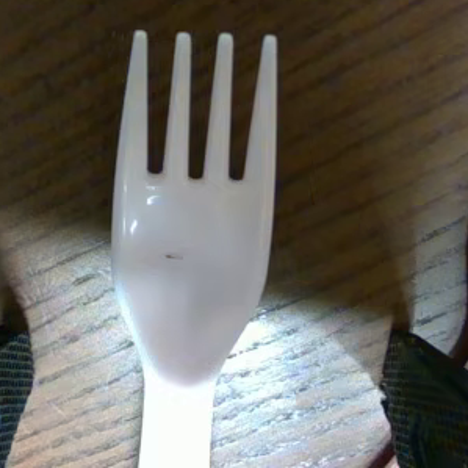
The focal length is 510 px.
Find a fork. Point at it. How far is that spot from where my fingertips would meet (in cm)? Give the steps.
Where the fingertips would meet: pixel (202, 370), depth ≈ 9.5 cm
Fork: pixel (193, 223), depth ≈ 8.6 cm
Ahead = object depth - fingertip depth = 8.6 - 9.5 = -0.9 cm
Right of the fingertips ≈ -0.2 cm
Down from the fingertips ≈ -2.8 cm
Straight-line distance = √(ahead² + right² + down²) = √((-0.9)² + (-0.2)² + (-2.8)²) = 2.9 cm
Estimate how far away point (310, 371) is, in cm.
9.8
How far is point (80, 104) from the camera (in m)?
0.079
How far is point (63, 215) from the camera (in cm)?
8.6
